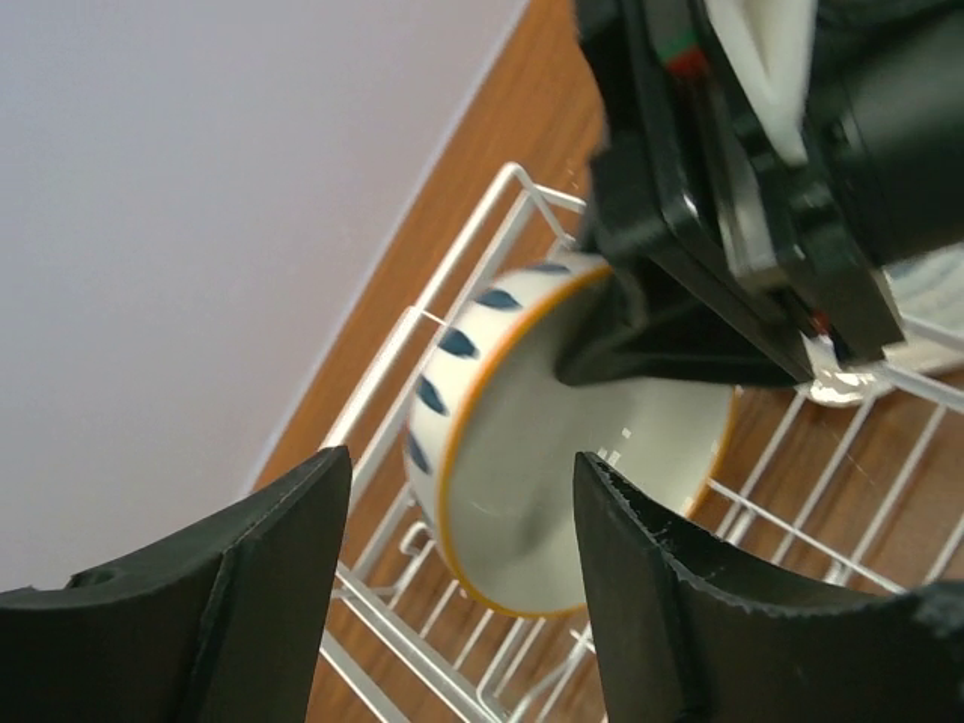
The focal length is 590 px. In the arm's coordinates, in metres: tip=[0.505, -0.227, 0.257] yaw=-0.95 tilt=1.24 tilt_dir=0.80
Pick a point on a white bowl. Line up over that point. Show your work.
White bowl: pixel (497, 433)
Where the gripper would land: (459, 463)
Error right in the picture ≈ -0.008 m (measured in the arm's xy plane; from this camera angle, the point appears right of the landing spot)
Error up in the picture ≈ 0.017 m
Picture right, in the arm's axes = (cos(yaw), sin(yaw)) = (cos(-0.95), sin(-0.95)) = (0.582, -0.813)
Picture up, in the arm's axes = (-sin(yaw), cos(yaw)) = (0.813, 0.582)
Move = error right × picture right + error up × picture up = -0.008 × (0.582, -0.813) + 0.017 × (0.813, 0.582) = (0.009, 0.016) m
New position = tip + move = (0.505, -0.227) + (0.009, 0.016) = (0.514, -0.211) m
Distance to move = √(0.009² + 0.016²) = 0.018 m
Lined up already (within 0.02 m)? 0.018 < 0.02, so yes
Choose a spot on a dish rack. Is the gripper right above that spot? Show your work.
Dish rack: pixel (777, 518)
Where the gripper would land: (459, 463)
Error right in the picture ≈ 0.067 m
Error up in the picture ≈ 0.004 m
Picture right, in the arm's axes = (cos(yaw), sin(yaw)) = (cos(-0.95), sin(-0.95)) = (0.582, -0.813)
Picture up, in the arm's axes = (-sin(yaw), cos(yaw)) = (0.813, 0.582)
Move = error right × picture right + error up × picture up = 0.067 × (0.582, -0.813) + 0.004 × (0.813, 0.582) = (0.042, -0.052) m
New position = tip + move = (0.505, -0.227) + (0.042, -0.052) = (0.547, -0.279) m
Distance to move = √(0.042² + (-0.052)²) = 0.067 m
Lined up (within 0.02 m)? 0.067 ≥ 0.02, so no
